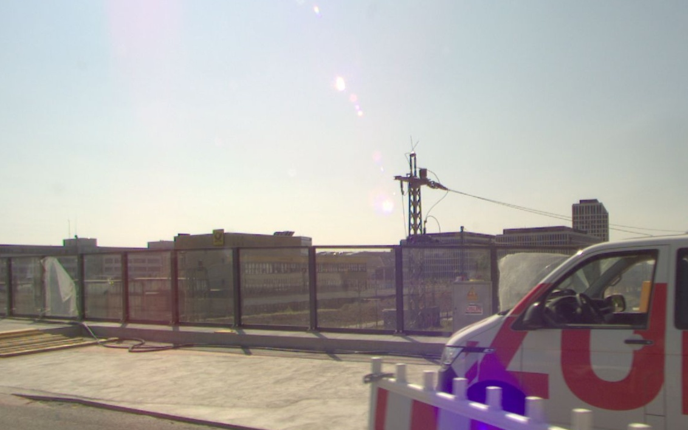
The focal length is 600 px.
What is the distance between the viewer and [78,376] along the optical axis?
10088 millimetres

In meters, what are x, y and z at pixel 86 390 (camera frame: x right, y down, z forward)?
(-3.72, 2.48, 9.12)

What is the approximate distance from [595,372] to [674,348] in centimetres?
59

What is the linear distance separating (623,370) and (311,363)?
7.36 metres

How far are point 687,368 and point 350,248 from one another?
30.8 feet

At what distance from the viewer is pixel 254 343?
1294cm

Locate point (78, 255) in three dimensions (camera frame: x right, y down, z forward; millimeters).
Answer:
(-7300, 1144, 17795)

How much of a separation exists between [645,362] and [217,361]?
28.3 feet

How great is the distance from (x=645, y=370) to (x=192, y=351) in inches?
398

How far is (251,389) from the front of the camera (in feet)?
28.5

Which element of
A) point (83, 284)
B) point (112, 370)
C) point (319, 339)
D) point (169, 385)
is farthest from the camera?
point (83, 284)

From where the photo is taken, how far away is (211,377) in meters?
9.69

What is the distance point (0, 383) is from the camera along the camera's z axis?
9.93 meters

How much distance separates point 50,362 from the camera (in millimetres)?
11649

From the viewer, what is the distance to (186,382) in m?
9.36

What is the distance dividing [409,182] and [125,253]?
11.7m

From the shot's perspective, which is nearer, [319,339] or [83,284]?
[319,339]

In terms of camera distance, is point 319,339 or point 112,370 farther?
point 319,339

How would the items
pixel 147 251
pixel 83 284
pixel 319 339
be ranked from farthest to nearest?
pixel 83 284
pixel 147 251
pixel 319 339

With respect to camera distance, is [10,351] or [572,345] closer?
[572,345]

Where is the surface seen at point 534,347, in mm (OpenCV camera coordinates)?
(1543, 1026, 4614)

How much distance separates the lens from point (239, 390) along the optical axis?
869cm

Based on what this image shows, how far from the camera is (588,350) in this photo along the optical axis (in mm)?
4295
